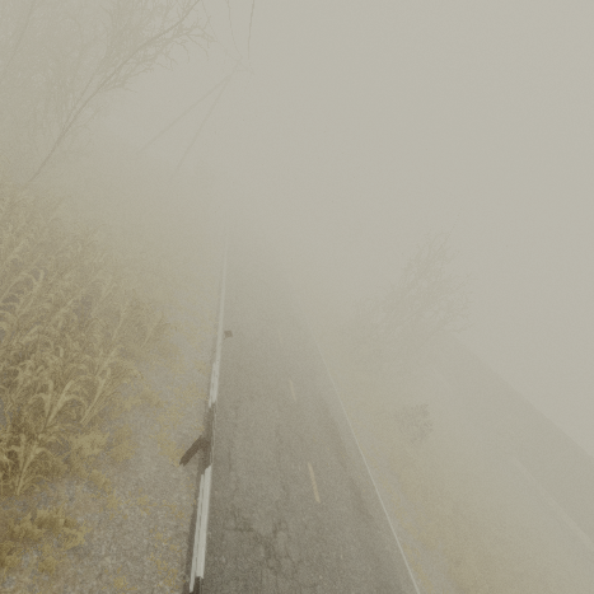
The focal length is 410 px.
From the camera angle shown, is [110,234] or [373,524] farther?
[110,234]

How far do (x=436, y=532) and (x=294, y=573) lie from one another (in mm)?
9157

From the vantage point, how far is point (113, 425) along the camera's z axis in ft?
30.1

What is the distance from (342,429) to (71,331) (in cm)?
1217

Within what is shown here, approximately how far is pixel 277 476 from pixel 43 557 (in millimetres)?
6355

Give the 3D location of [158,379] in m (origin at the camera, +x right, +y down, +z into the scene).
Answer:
(-4.06, 2.42, 11.75)

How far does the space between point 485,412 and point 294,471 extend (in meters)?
31.2

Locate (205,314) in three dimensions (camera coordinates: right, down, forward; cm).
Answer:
(-410, 81, 1803)

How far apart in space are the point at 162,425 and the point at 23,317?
4.16 metres

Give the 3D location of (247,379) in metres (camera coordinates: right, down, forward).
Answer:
(-1.87, 3.10, 15.09)

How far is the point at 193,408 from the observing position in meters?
11.7

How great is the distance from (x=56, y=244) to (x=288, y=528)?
424 inches

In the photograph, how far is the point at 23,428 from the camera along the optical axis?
6.35 metres

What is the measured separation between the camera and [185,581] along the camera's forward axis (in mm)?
7194

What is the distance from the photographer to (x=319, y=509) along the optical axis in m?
11.4

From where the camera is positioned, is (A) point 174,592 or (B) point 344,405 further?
(B) point 344,405

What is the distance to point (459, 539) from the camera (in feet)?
56.1

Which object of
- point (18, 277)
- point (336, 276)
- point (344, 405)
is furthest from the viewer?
point (336, 276)

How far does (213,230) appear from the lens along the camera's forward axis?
1321 inches

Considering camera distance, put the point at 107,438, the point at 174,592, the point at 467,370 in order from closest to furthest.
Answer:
the point at 174,592 < the point at 107,438 < the point at 467,370

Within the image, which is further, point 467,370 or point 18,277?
point 467,370
